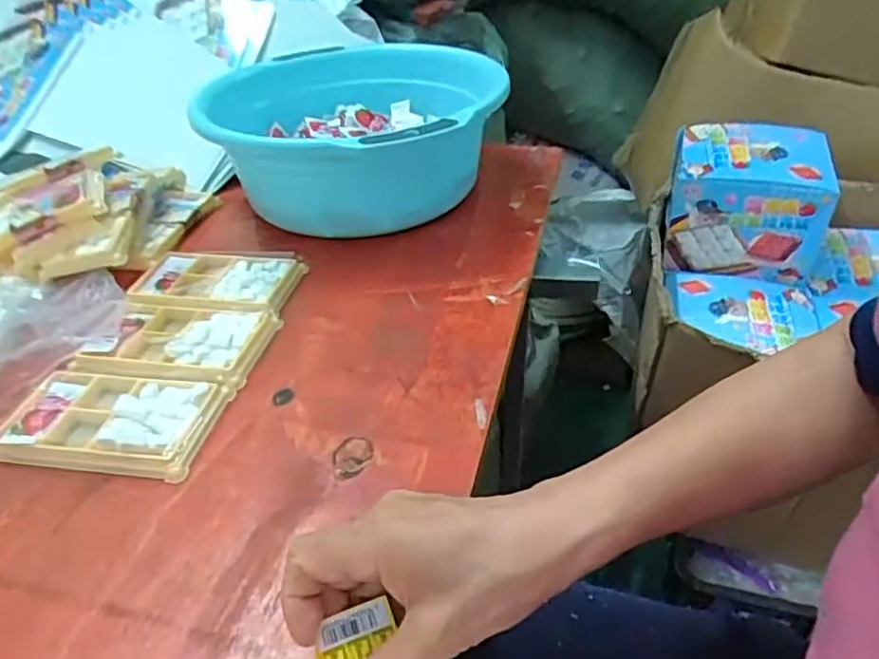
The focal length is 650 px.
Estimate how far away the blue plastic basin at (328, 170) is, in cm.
65.3
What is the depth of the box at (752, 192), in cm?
78.6
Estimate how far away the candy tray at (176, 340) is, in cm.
48.1
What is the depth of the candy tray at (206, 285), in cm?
54.1
